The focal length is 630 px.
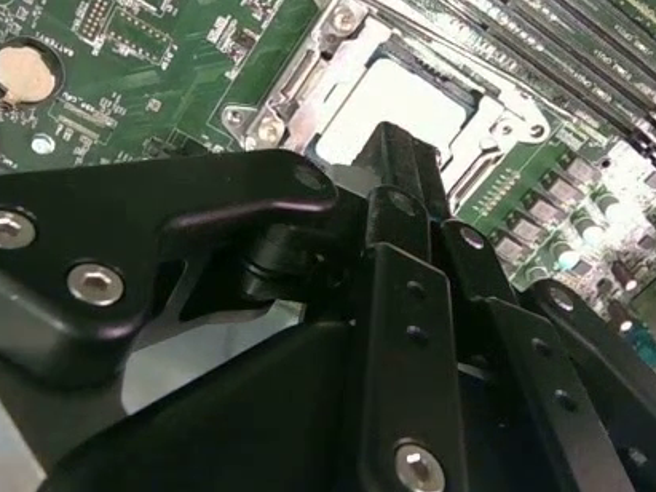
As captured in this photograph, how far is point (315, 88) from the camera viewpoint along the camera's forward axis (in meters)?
0.214

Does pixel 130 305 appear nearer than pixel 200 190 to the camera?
Yes

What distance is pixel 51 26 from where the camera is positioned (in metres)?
0.209

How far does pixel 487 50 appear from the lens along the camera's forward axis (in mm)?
211

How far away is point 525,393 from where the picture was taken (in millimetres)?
83

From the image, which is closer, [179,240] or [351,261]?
[179,240]

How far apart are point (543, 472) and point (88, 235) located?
0.061 metres

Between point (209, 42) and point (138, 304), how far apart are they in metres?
0.159

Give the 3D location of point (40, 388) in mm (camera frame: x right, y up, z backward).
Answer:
(-31, -15, -71)

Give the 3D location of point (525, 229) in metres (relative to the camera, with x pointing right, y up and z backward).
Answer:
(0.079, 0.007, -0.248)

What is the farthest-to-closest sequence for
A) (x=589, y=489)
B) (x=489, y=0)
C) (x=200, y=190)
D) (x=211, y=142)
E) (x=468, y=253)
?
(x=211, y=142) > (x=489, y=0) > (x=468, y=253) > (x=200, y=190) > (x=589, y=489)

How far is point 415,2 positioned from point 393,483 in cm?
17.5

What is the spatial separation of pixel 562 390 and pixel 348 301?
0.107 ft

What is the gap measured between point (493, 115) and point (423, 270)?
0.139 metres

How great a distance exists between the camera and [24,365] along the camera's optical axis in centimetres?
7.1

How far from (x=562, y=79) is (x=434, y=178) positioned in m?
0.103

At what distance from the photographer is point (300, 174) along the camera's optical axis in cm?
11.2

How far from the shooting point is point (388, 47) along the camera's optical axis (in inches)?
8.19

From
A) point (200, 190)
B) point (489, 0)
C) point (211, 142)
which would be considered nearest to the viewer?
point (200, 190)

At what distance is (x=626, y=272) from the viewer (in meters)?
0.258

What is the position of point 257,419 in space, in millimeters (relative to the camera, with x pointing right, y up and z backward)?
(-8, -19, -71)

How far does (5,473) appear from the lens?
0.227 ft

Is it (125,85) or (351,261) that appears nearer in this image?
(351,261)
